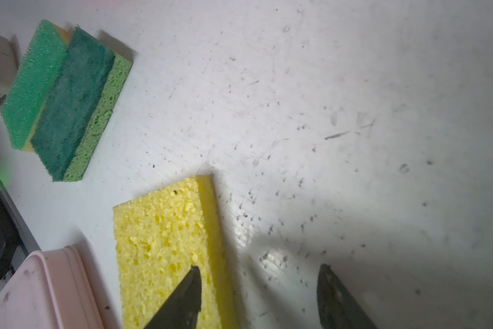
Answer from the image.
How do I reposition the tool tip sideways and up or down so it's aimed at the green sponge @ (77, 90)?

left by 153 millimeters, up by 59 millimeters

what move, relative to the hand itself, reaches the yellow sponge @ (167, 224)

left by 53 millimeters, up by 2 millimeters, forward by 29 millimeters

How much reach is still needed along the approach axis to get level with the green sponge @ (77, 90)?

118 millimeters

